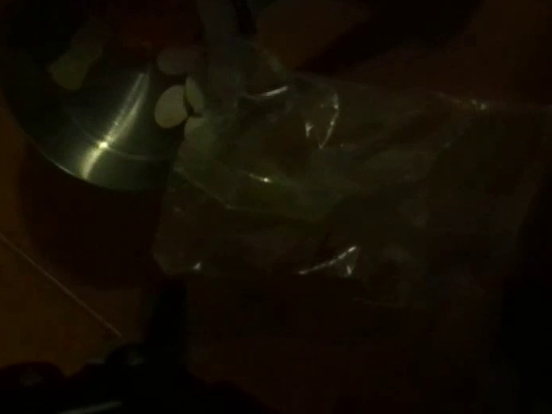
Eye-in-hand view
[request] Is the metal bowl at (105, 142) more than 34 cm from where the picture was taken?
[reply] No.
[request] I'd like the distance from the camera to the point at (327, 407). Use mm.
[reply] 279
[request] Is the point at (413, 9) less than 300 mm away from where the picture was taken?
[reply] Yes.
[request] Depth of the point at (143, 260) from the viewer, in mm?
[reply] 263
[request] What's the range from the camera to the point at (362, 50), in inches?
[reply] 8.7
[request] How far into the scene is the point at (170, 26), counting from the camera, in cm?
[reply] 21.7
